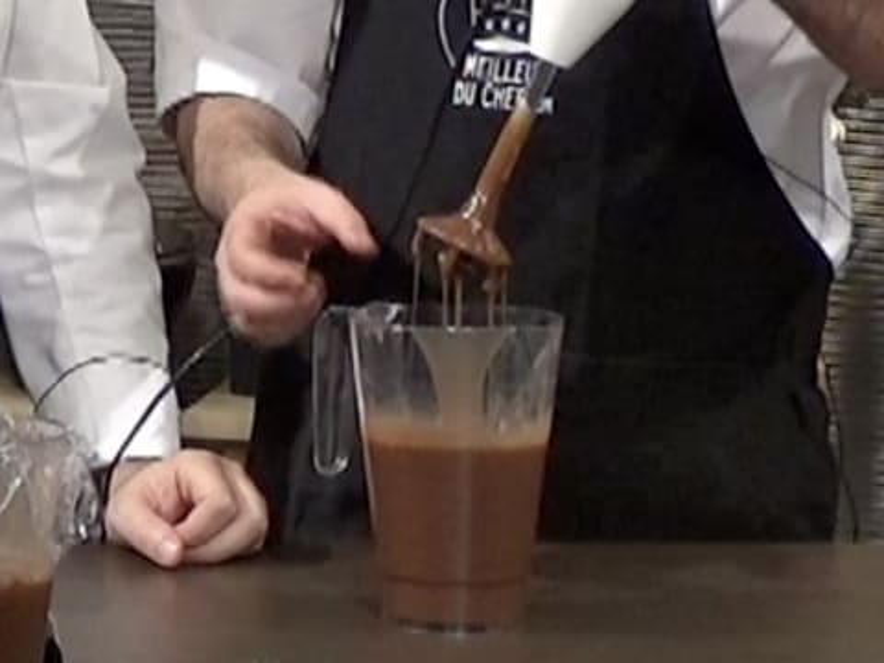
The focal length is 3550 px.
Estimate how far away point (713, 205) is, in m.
2.357
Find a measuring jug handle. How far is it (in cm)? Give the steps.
Position in the image: (332, 389)
Edge pixels: (328, 476), (334, 306)
Size in the image = √((334 - 328)² + (476 - 306)²) = 170 px
True size ≈ 9.9 cm
Depth = focal length · true size / size in the image = 3550 · 9.9 / 170 = 206.7 cm
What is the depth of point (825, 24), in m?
2.197
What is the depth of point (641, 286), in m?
2.358
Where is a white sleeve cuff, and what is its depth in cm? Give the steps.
Position in the image: (229, 78)
Edge pixels: (157, 56), (321, 107)
Size in the image = √((321 - 157)² + (107 - 56)²) = 172 px
True size ≈ 11.7 cm
Depth = focal length · true size / size in the image = 3550 · 11.7 / 172 = 241.5 cm
